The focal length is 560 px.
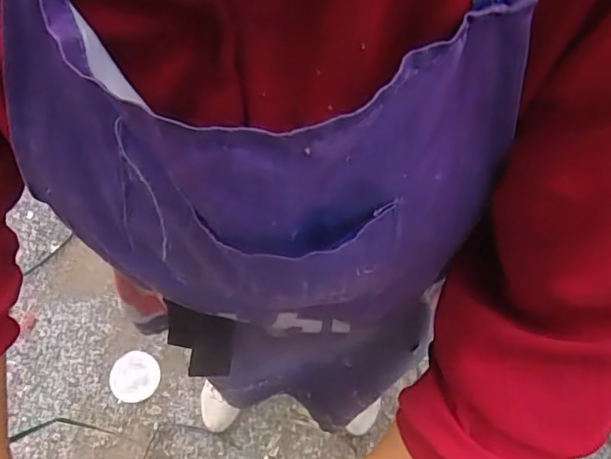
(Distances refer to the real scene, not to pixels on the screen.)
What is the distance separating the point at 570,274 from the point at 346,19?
5.93 inches

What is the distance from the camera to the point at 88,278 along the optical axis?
1.404 metres

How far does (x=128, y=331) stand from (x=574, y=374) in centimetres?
123.3

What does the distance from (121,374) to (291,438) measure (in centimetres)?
42.6

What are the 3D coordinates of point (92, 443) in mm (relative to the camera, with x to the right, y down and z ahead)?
(-479, 481, 1234)

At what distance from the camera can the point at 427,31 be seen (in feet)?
0.603

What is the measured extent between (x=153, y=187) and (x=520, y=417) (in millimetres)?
212

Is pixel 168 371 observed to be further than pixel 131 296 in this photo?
Yes

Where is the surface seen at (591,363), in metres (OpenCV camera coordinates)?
(0.131, 0.061, 0.267)

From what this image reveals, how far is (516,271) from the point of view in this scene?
0.270 m

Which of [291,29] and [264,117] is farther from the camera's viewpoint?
[264,117]

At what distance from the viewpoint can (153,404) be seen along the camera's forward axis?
1.277m

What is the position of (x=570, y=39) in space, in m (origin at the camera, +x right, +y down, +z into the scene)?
(0.084, -0.061, 0.185)

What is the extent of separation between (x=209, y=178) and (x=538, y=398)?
201 mm

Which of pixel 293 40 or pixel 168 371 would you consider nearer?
pixel 293 40

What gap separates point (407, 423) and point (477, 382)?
68 millimetres

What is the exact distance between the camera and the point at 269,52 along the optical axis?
0.202 meters

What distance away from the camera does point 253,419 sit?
1.260 metres

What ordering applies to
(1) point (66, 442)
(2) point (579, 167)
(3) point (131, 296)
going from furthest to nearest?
(1) point (66, 442) > (3) point (131, 296) > (2) point (579, 167)

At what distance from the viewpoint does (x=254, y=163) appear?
0.184 meters

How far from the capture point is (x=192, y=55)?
0.723 ft

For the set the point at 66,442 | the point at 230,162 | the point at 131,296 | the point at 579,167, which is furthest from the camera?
the point at 66,442

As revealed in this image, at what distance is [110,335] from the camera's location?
1.354m
